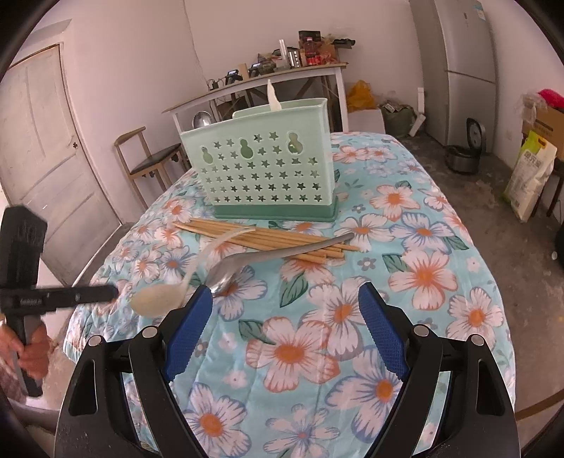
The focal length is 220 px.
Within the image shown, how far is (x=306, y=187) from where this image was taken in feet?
0.807

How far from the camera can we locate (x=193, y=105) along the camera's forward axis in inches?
44.16

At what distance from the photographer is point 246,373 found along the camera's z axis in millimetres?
136

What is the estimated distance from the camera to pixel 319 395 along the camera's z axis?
11.6 cm

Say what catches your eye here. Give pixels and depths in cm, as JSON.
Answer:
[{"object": "floral quilted worktop", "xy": [423, 275], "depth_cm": 16.9}, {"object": "star-perforated mint caddy", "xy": [264, 169], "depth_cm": 24.4}, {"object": "steel spoon", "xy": [227, 271], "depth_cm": 21.7}]

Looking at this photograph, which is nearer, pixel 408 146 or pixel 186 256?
pixel 186 256

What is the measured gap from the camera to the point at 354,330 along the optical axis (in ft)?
0.490

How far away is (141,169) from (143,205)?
12.91 inches

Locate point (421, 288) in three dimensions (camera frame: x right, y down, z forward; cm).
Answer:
(11.8, 4.9, 16.0)

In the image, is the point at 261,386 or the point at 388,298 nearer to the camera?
the point at 261,386

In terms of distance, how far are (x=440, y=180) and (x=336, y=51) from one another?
1492 mm

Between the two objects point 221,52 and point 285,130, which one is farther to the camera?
point 221,52

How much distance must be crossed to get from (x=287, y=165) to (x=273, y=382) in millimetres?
209

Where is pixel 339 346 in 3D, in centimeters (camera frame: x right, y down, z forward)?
(3.9, 8.5, 14.2)

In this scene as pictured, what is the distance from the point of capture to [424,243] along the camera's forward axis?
0.192 metres

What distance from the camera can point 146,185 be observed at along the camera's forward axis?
156.7 centimetres

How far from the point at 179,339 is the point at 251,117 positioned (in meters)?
0.208

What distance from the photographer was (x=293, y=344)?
0.496ft
